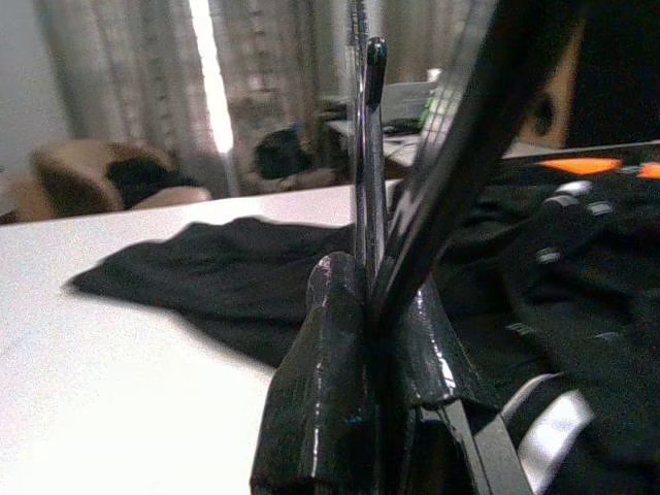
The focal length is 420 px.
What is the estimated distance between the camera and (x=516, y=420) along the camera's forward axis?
184 mm

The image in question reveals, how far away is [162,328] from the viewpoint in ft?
1.190

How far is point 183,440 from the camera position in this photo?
0.809ft

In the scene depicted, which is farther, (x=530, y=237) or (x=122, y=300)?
(x=122, y=300)

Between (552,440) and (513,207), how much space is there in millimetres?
200

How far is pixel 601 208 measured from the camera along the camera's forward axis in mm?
282

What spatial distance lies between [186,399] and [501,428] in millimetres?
261

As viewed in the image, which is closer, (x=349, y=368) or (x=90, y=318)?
(x=349, y=368)

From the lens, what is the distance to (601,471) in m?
0.157

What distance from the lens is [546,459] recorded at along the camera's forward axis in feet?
0.539

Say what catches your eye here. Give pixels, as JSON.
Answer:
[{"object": "metal hook", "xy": [361, 155]}, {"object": "black hanger", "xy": [438, 190]}]

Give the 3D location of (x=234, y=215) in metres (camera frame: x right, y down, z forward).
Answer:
(-0.157, -0.050, 0.657)

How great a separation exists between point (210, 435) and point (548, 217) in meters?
0.261

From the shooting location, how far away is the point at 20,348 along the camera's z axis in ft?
1.148

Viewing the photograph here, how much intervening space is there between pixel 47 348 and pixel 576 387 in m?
0.384

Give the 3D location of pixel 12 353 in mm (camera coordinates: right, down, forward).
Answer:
(-267, 88, 344)

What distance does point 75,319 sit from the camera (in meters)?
0.387
